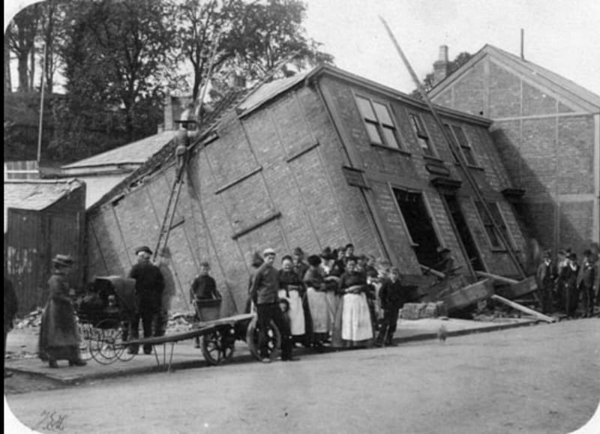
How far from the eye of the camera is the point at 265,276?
41.6 ft

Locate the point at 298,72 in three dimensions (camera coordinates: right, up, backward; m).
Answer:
(-0.03, 3.27, -18.33)

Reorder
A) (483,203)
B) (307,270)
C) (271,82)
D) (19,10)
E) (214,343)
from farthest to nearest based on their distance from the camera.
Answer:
(483,203) > (271,82) > (307,270) > (214,343) > (19,10)

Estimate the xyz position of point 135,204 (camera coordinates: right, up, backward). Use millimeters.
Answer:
(-4009, 310, -19734)

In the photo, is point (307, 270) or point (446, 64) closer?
point (307, 270)

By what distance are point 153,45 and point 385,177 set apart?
365 inches

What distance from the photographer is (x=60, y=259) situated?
37.5 ft

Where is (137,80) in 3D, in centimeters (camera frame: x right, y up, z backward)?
(-249, 209, -1244)

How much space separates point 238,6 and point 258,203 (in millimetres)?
8206

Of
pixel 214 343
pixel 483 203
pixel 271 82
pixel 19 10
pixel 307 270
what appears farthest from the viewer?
pixel 483 203

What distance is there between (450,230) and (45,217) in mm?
10640

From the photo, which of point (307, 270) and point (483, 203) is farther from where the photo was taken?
point (483, 203)

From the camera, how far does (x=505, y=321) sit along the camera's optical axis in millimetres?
19016

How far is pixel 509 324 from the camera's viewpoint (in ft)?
60.2

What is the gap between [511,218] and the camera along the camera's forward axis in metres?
22.9

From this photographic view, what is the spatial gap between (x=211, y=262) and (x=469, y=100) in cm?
1087

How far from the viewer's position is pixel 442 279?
63.8 feet

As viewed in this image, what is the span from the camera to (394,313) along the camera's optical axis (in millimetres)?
14836

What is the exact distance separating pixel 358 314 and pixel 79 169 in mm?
8326

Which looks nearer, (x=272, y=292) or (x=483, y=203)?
(x=272, y=292)

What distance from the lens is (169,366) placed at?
37.9 feet

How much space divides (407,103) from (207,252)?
6.92 metres

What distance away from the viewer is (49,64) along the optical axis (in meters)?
12.1
